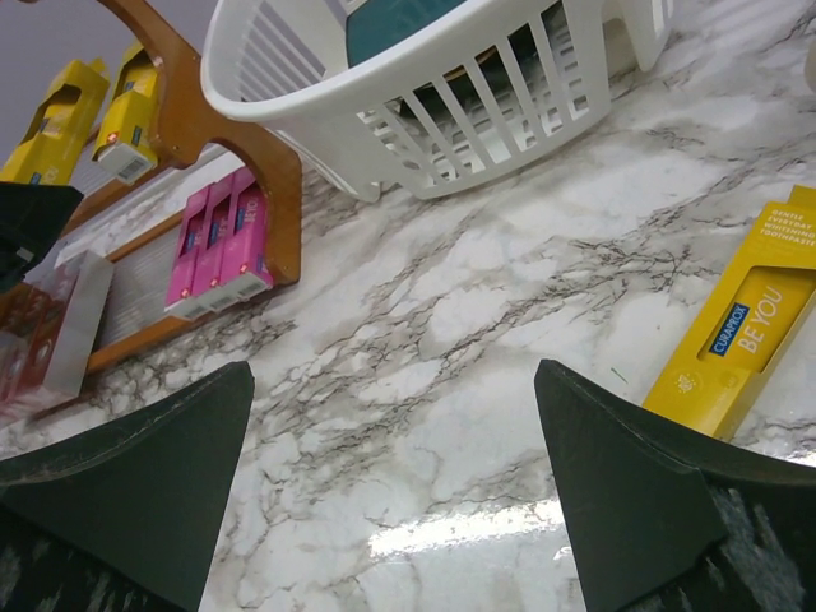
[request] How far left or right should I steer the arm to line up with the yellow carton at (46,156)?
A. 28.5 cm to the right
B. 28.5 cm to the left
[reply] B. 28.5 cm to the left
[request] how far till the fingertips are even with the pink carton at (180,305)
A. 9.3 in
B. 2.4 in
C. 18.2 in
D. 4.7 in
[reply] A. 9.3 in
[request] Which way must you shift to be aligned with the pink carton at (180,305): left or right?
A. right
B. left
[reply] B. left
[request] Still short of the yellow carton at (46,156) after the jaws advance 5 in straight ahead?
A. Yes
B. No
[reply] A. Yes
